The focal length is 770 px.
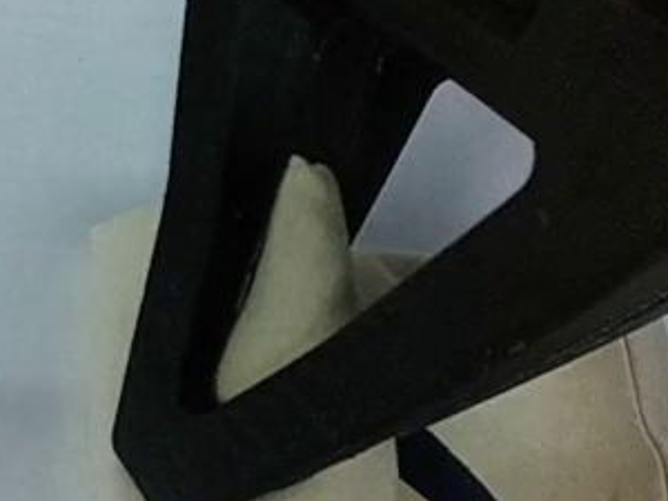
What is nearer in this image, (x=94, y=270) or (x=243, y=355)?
(x=243, y=355)

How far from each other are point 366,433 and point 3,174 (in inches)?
2.84

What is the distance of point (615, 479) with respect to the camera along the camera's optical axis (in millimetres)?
135

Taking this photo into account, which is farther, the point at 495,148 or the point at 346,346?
the point at 495,148

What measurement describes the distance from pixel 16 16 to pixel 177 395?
7.2cm

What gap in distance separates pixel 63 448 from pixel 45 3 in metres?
0.07

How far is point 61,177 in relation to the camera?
0.371 ft

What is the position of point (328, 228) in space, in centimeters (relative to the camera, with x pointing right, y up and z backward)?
(-0.1, 0.3, -9.2)

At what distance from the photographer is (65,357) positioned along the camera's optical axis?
0.11 m

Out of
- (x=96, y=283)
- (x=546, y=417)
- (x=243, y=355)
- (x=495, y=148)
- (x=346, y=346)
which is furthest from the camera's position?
(x=495, y=148)

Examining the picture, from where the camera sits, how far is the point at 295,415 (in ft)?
0.24

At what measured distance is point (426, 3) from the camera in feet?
0.20

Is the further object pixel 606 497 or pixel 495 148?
pixel 495 148

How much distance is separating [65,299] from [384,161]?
0.05m

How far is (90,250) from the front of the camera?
11.3 cm

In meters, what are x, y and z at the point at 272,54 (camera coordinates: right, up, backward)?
(-0.006, 0.021, -0.080)

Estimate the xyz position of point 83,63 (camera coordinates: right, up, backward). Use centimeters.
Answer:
(-4.1, 3.1, -12.0)

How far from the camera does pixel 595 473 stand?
13.4 centimetres

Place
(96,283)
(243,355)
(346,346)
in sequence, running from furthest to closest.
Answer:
(96,283) > (243,355) > (346,346)

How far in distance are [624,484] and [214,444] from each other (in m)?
0.09

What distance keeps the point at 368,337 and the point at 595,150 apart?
2.7cm

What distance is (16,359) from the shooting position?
103mm

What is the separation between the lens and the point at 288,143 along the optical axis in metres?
0.09
